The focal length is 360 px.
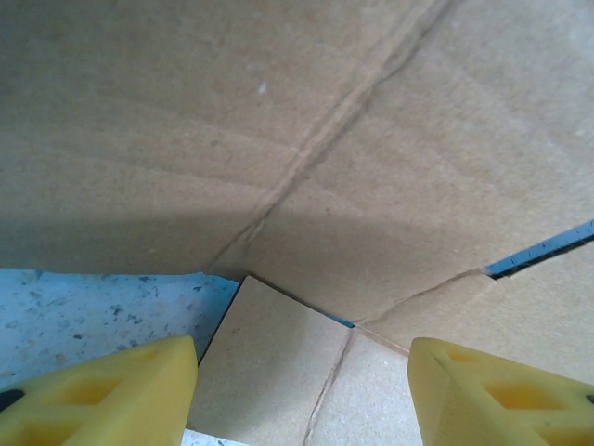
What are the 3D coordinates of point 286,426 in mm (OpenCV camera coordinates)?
(-3, 66, 116)

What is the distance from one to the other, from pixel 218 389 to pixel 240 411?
10 mm

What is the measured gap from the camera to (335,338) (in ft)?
0.408

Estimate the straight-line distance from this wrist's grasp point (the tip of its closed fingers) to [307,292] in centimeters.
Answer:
2.4

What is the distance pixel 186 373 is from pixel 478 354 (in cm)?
6.7

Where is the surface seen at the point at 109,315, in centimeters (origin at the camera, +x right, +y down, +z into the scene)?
(-5.4, 2.7, 10.3)

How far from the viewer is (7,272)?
95mm

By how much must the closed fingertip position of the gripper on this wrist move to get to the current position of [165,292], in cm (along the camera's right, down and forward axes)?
(-4.2, -1.3, 1.8)

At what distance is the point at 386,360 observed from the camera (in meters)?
0.132

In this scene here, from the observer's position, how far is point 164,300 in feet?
0.362

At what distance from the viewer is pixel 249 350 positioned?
0.113 metres

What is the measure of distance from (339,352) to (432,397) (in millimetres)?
49

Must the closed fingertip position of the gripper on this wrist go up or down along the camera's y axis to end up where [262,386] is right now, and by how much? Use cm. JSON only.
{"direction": "down", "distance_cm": 1.8}

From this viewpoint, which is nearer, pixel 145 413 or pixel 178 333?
pixel 145 413

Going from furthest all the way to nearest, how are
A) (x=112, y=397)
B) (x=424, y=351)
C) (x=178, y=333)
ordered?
(x=178, y=333) → (x=424, y=351) → (x=112, y=397)

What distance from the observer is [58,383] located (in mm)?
66

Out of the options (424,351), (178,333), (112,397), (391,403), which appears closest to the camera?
(112,397)

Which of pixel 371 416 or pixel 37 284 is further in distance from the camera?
pixel 371 416

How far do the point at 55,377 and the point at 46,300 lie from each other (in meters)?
0.037

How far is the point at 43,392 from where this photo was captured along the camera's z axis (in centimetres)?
6.3

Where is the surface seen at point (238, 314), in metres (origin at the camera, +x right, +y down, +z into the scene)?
(-0.018, 0.028, 0.111)

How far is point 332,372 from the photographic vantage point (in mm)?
124

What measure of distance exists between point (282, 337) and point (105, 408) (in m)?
0.064

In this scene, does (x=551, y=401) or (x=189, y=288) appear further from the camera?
(x=189, y=288)

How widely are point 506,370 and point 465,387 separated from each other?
0.49 inches

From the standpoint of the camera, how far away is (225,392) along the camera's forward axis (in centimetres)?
11.0

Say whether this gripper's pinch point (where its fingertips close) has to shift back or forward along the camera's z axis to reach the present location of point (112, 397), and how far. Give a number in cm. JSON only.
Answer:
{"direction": "back", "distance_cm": 3.1}
